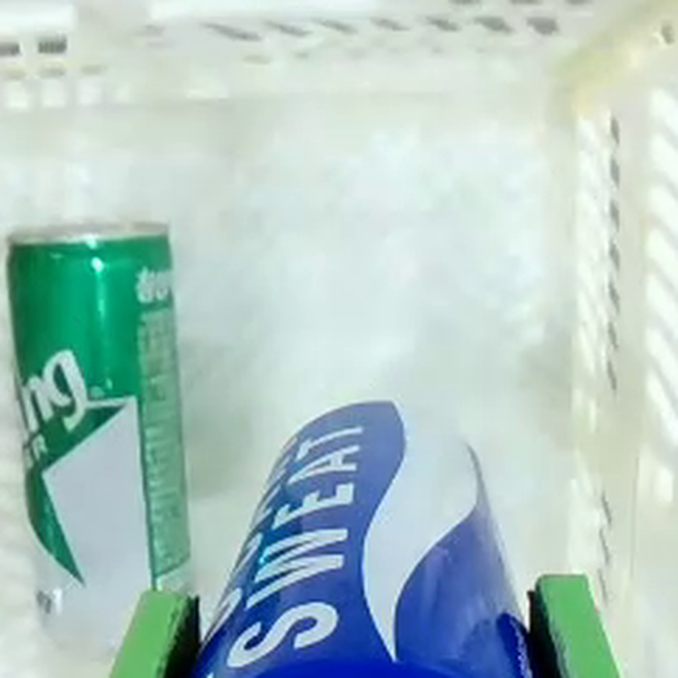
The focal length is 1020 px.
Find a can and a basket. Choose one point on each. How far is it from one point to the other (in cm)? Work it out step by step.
Can: pixel (93, 289), depth ≈ 28.5 cm
Basket: pixel (511, 121), depth ≈ 32.2 cm
Offset across the image ≈ 13.8 cm
Depth offset = 32.2 − 28.5 = 3.7 cm
Distance = √(offset across the image² + depth offset²) = √(13.8² + 3.7²) = 14.3 cm
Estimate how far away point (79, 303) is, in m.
0.285
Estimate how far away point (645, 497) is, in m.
0.242
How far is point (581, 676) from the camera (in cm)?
12.0
